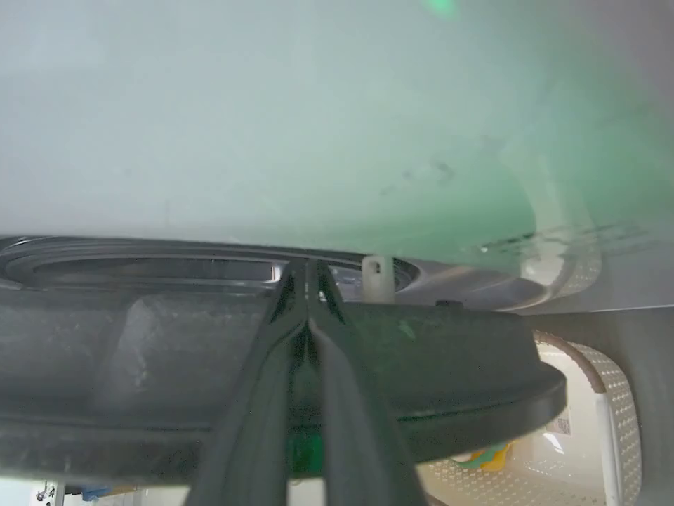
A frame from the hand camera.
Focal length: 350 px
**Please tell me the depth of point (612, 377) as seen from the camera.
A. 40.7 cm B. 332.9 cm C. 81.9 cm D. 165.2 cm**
A. 40.7 cm

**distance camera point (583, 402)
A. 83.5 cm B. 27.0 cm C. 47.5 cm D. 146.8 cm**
C. 47.5 cm

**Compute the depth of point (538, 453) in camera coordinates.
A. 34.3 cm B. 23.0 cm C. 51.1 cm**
C. 51.1 cm

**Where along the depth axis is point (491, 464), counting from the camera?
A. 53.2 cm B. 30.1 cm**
A. 53.2 cm

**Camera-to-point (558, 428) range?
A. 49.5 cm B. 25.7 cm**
A. 49.5 cm

